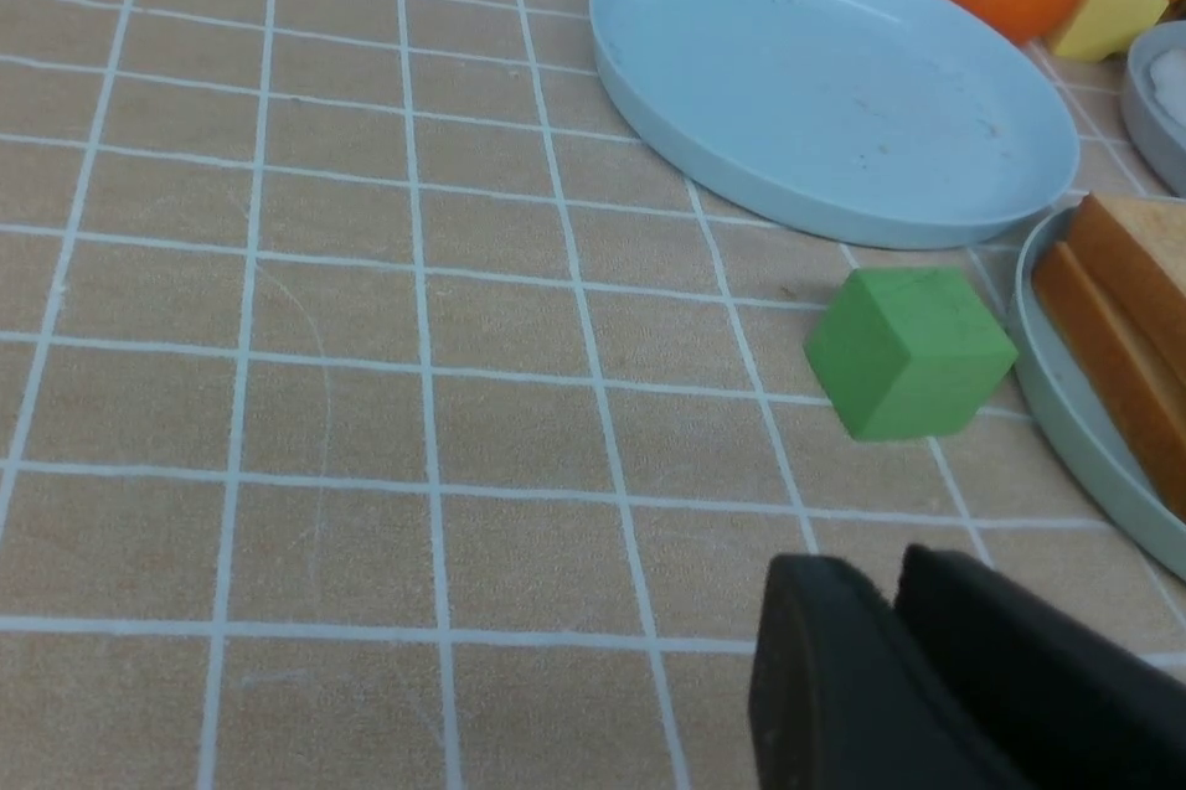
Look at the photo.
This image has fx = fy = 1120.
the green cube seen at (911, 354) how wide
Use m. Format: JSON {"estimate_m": 0.046}
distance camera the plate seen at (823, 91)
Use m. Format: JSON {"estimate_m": 0.425}
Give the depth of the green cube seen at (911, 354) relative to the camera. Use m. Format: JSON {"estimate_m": 0.282}
